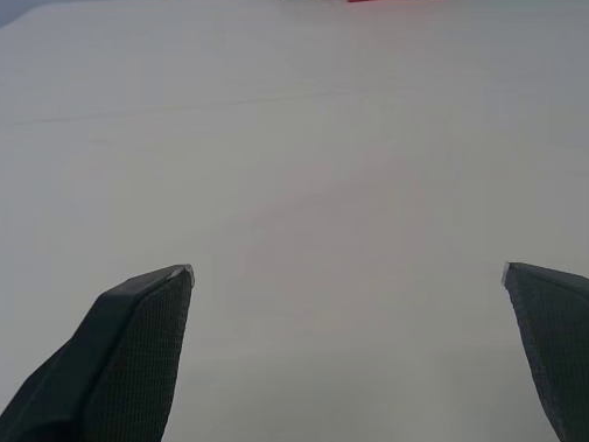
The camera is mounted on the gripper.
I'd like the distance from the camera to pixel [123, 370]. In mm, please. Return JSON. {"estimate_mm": 67}
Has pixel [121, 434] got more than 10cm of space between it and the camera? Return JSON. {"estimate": false}
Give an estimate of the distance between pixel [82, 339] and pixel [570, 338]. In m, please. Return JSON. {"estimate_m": 0.08}
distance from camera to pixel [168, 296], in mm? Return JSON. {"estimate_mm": 88}
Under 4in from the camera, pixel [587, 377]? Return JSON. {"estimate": true}
